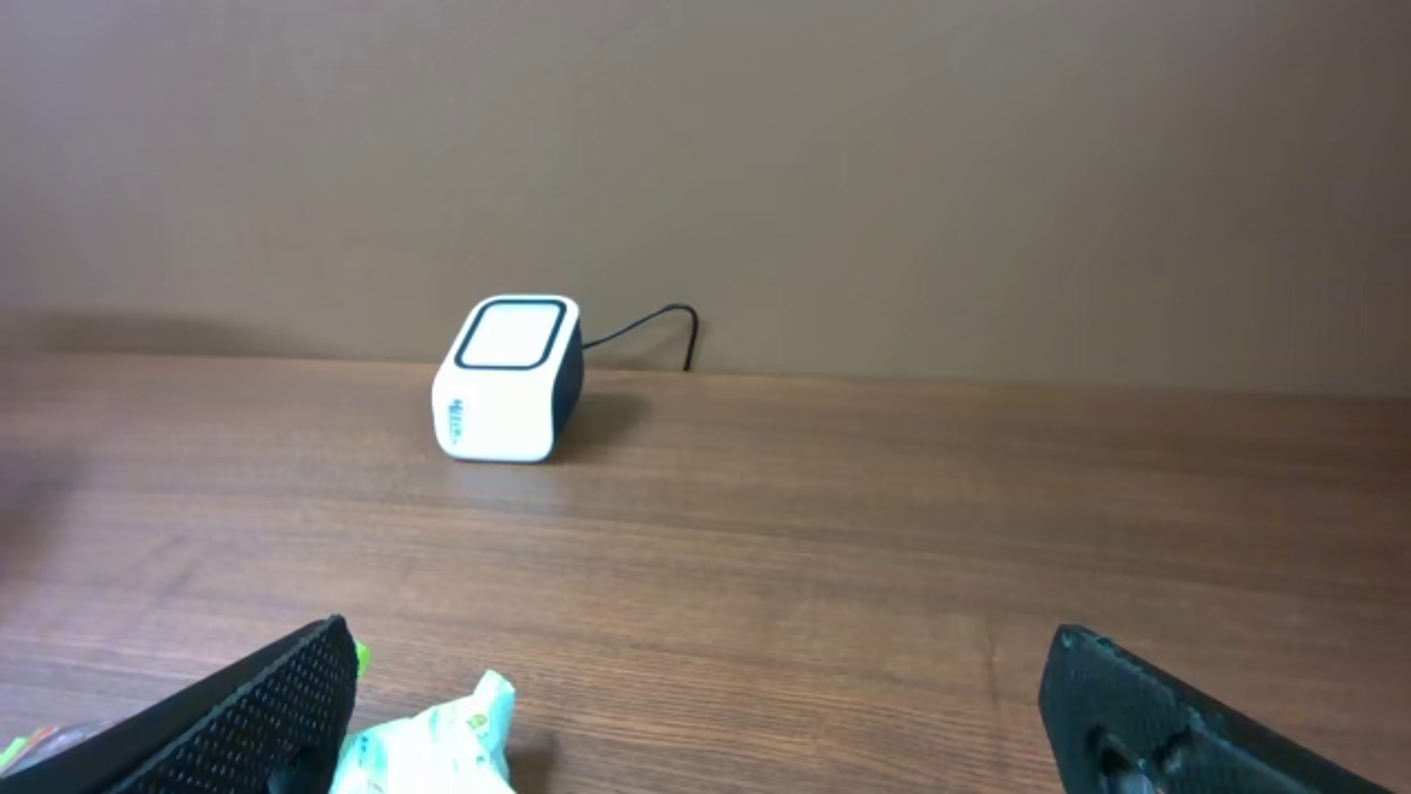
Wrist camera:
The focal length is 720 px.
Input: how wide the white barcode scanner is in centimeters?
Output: 10.4 centimetres.
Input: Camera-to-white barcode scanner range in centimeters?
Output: 49.2 centimetres.
